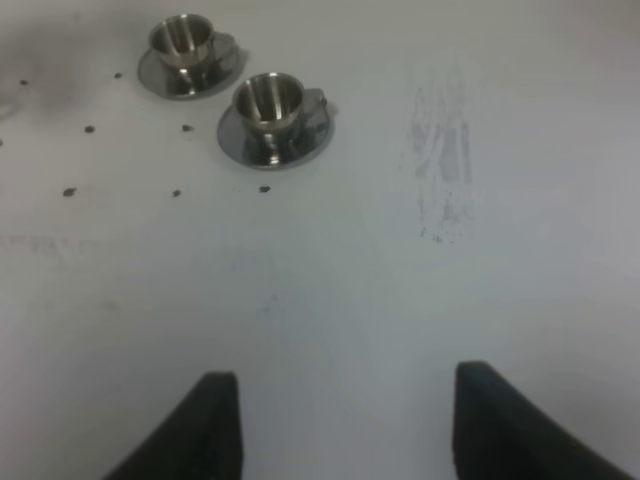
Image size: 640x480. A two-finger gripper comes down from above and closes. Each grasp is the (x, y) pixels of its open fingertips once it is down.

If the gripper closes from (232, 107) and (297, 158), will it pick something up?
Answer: Yes

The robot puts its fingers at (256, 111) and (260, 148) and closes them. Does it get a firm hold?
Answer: No

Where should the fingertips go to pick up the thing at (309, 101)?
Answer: [[234, 163], [334, 122]]

